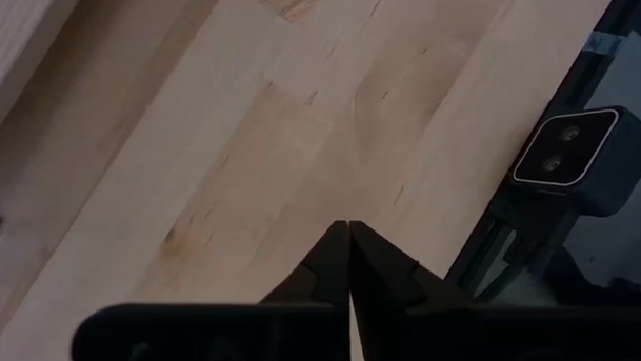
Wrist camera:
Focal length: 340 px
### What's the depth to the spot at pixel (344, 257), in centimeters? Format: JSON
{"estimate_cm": 7.8}

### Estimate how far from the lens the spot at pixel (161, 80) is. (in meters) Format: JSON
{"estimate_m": 0.184}

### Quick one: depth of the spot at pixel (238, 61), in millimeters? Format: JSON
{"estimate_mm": 188}

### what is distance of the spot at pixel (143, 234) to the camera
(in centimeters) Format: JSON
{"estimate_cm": 18.5}

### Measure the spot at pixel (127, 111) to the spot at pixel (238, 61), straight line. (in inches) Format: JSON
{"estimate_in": 2.6}

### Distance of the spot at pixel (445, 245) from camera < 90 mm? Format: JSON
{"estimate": false}

